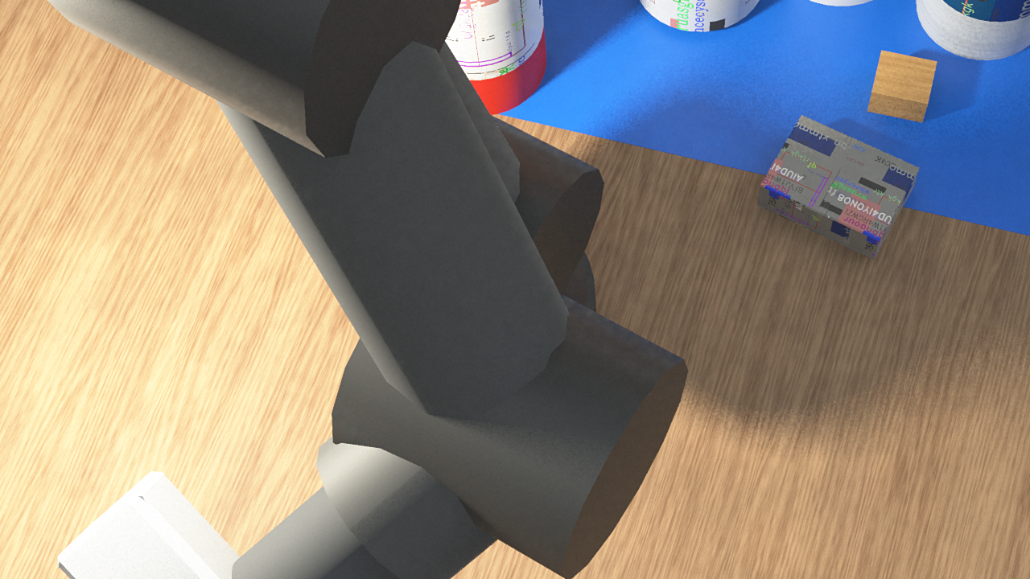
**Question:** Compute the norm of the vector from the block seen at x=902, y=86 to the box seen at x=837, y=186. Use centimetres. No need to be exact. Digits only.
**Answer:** 8

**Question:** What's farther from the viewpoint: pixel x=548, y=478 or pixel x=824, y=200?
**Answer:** pixel x=824, y=200

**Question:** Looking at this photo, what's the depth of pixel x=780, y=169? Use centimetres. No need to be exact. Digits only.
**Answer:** 97

